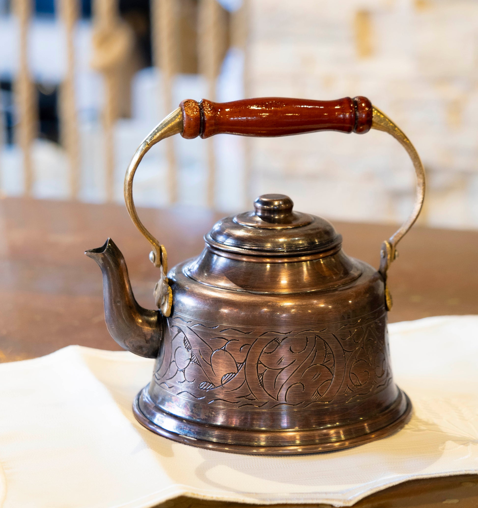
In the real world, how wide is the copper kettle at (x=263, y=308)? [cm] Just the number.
22.3
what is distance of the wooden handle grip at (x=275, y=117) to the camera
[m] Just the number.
0.644
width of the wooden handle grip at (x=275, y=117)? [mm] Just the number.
24
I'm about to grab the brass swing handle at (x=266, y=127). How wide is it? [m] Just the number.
0.177
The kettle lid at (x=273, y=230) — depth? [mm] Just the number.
637
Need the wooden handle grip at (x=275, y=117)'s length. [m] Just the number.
0.121
